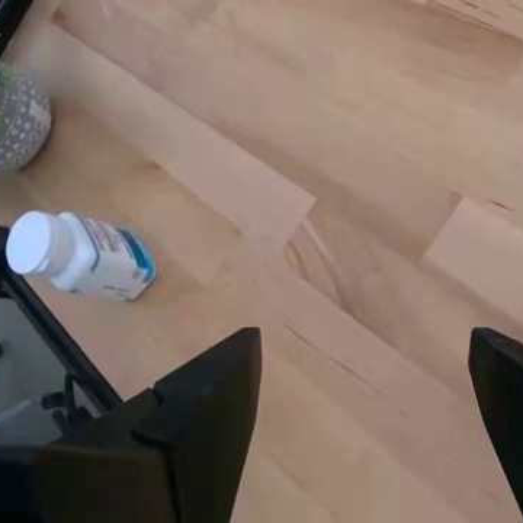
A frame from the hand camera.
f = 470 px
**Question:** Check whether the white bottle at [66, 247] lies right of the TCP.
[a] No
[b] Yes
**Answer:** a

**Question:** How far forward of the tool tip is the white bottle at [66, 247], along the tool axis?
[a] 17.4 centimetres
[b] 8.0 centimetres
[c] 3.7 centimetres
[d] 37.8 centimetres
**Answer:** a

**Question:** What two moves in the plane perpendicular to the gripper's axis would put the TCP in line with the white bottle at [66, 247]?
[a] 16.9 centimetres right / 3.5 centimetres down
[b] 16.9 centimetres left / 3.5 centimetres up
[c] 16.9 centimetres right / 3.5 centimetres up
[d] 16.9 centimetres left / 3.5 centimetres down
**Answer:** d

